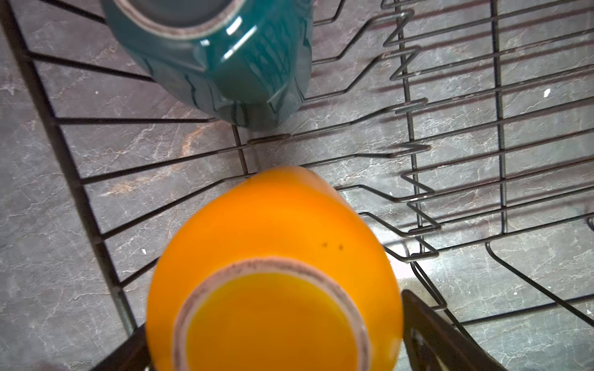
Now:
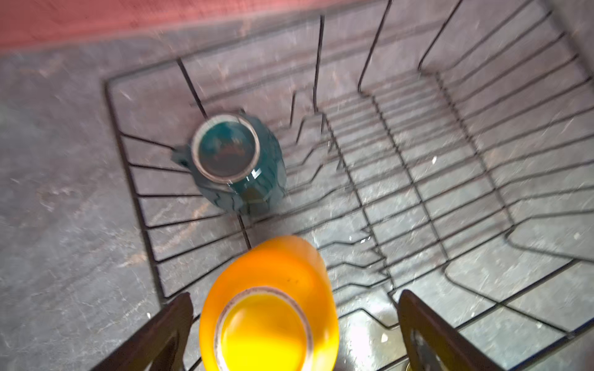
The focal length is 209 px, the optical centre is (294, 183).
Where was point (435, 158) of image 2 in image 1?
[551, 87]
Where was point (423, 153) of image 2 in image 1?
[535, 74]
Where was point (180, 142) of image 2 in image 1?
hidden
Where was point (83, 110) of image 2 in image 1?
out of view
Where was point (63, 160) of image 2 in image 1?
out of view
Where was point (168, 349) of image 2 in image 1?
on the gripper
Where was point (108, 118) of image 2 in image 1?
out of view
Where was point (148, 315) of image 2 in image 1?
[144, 250]
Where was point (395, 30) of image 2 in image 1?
out of view
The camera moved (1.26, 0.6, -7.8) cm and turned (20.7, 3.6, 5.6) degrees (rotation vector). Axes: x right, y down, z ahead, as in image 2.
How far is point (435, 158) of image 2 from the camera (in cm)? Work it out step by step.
Same point in image 1: (551, 87)
Lens distortion: small
Corrected for the turn = (551, 87) rotated by (-20.7, -3.6, -5.6) degrees = (492, 152)
Shift in x = 492 - 435 = 57 px
Pixels from centre = 492 - 294 = 198 px
Depth = (focal length * move right - pixels from centre * move ahead) / shift = (209 * 1.26 - 198 * (-7.8)) / 57 = (263.34 - (-1544.4)) / 57 = 1807.74 / 57 = 31.7 cm
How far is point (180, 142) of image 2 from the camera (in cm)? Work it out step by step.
Same point in image 1: hidden, so can't triangulate
Depth: about 28.6 cm
